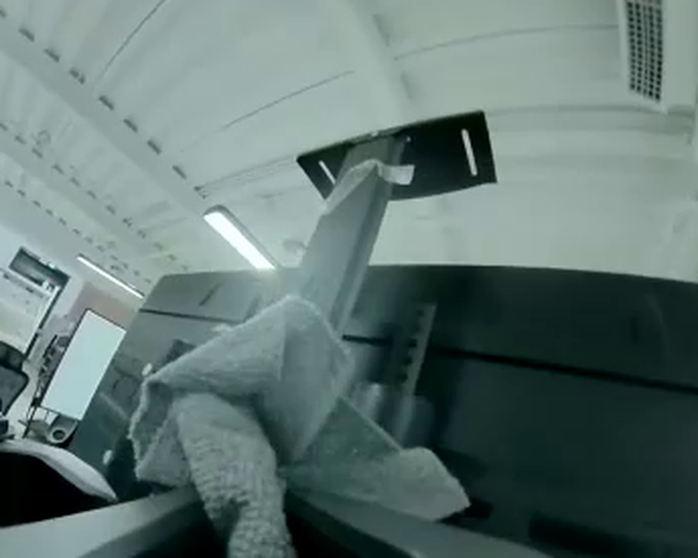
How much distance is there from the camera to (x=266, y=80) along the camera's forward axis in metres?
1.432

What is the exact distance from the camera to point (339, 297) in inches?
9.87

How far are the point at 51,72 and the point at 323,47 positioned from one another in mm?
1749

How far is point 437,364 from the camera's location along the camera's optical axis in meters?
0.287

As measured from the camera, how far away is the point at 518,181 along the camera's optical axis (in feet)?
5.126

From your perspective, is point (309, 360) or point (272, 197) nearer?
point (309, 360)

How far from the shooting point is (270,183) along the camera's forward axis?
2076mm

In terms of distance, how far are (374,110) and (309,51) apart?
15.94 inches

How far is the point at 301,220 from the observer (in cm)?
231.7

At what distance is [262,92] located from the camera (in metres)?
1.492

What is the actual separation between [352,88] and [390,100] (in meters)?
0.227

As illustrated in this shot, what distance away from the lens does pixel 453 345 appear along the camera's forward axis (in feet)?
0.963

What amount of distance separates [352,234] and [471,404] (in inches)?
7.06

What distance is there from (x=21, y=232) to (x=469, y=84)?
208.62 inches

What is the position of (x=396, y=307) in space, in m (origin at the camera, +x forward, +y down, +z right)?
(0.354, 0.031, 0.054)

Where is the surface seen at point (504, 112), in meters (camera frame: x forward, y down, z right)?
(1.315, -0.728, 0.705)

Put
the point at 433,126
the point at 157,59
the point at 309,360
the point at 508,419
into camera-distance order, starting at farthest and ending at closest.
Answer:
1. the point at 157,59
2. the point at 433,126
3. the point at 508,419
4. the point at 309,360

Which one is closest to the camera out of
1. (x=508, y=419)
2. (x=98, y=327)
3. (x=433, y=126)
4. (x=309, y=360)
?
(x=309, y=360)

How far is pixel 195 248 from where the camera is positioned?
3.134 m

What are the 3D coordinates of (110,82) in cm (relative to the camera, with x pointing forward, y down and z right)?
(144.3, -135.5, -138.8)

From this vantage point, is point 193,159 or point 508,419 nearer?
point 508,419

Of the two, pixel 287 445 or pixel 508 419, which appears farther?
pixel 508 419

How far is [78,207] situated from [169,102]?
2131 mm
